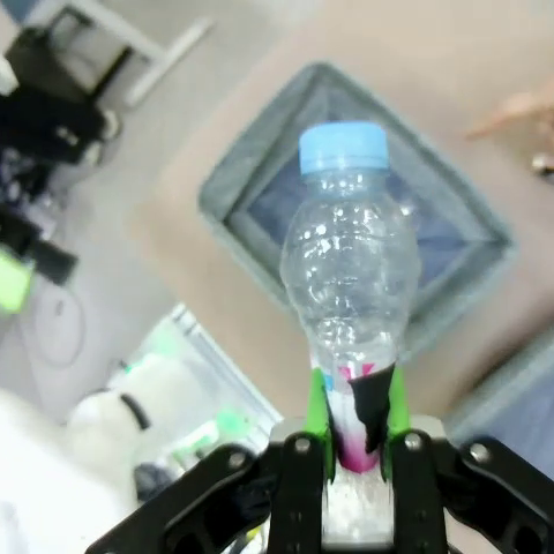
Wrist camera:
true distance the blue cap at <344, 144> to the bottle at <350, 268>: 4.1 cm.
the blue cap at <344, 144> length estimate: 3.0 cm.
